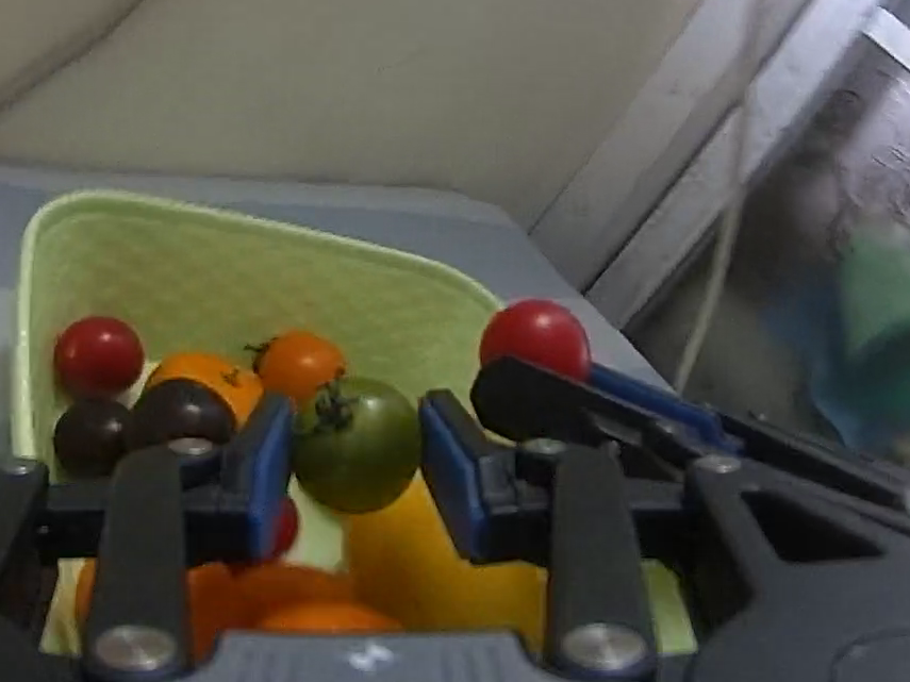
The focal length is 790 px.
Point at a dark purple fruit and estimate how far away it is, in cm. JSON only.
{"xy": [175, 409], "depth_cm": 18.1}
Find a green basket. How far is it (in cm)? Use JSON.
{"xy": [192, 275], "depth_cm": 23.8}
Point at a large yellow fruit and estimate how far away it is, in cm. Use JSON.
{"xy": [404, 567], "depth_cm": 17.0}
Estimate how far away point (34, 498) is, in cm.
8.6
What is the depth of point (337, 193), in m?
0.417
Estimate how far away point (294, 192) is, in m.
0.399
